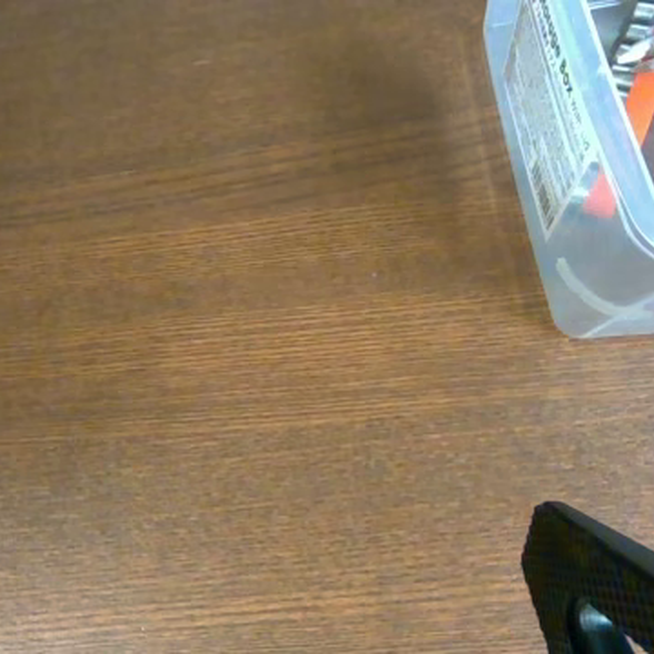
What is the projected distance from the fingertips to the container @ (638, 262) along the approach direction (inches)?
I'd say 3.2 inches.
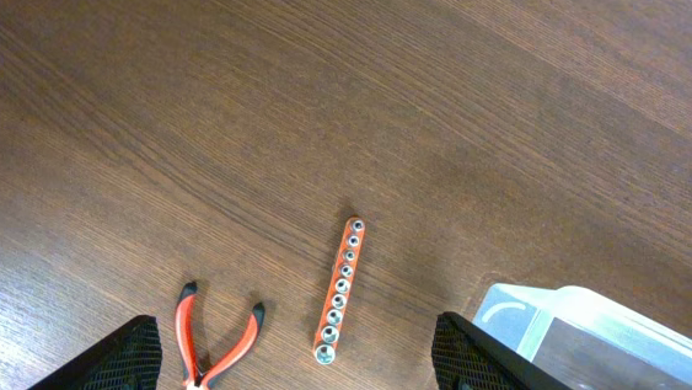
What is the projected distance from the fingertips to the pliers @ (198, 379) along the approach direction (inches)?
I'd say 6.1 inches.
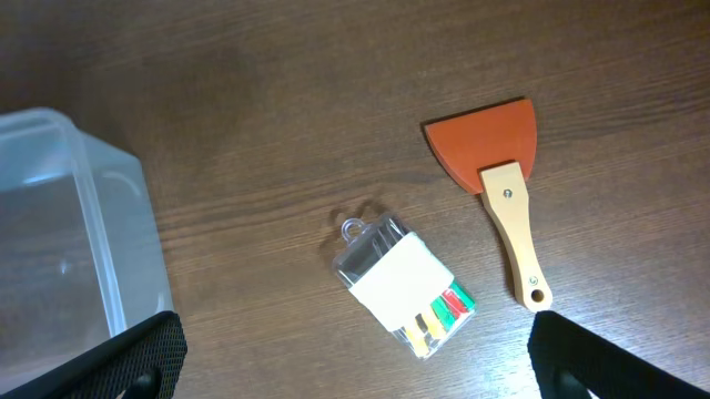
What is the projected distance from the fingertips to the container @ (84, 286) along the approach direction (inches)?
I'd say 7.4 inches.
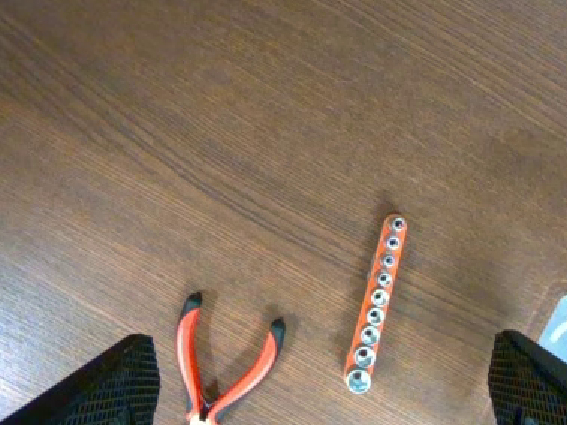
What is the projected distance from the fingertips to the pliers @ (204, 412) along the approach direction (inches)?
I'd say 6.0 inches.
